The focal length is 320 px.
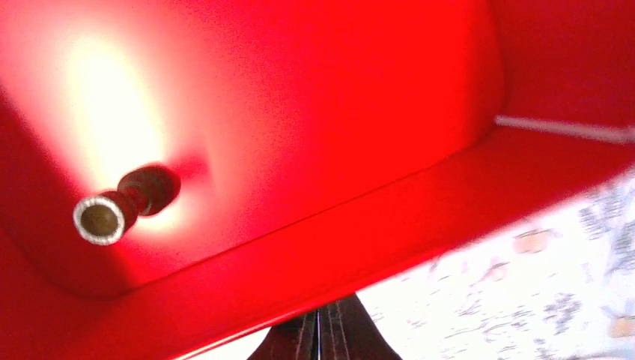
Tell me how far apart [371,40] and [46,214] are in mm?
131

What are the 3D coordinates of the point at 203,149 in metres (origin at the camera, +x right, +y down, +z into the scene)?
(-0.042, -0.012, 0.117)

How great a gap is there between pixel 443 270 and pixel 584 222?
2.43 inches

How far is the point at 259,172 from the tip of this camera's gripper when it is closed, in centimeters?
5.0

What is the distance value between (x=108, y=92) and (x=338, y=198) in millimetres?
88

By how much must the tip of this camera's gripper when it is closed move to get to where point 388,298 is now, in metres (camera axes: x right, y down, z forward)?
(0.027, 0.015, 0.041)

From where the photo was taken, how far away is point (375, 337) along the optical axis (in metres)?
0.060

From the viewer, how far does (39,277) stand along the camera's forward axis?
11.8 centimetres

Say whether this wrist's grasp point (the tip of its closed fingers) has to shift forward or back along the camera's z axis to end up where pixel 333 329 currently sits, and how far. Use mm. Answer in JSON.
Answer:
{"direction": "back", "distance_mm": 31}

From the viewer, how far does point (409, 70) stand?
113 mm

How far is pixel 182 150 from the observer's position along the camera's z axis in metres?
0.116

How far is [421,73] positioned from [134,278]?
0.434ft

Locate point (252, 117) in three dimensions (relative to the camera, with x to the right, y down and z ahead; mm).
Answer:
(-24, -23, 114)

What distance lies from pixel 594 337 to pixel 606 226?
5.6 cm

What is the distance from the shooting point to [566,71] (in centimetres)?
9.4

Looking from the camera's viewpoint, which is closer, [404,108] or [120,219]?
[120,219]

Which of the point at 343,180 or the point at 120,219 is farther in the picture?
the point at 343,180

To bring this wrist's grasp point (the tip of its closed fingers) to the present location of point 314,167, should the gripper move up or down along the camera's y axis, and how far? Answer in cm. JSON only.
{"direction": "up", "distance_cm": 4.0}

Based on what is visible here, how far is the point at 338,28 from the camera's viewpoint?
10.7 centimetres

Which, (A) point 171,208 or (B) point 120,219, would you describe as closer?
(B) point 120,219

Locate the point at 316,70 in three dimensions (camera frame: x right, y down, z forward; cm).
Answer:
(-0.1, -3.9, 11.1)

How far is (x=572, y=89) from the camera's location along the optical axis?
0.094 meters

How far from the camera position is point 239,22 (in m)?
0.105

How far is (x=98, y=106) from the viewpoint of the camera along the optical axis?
110mm

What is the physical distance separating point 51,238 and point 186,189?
53 mm
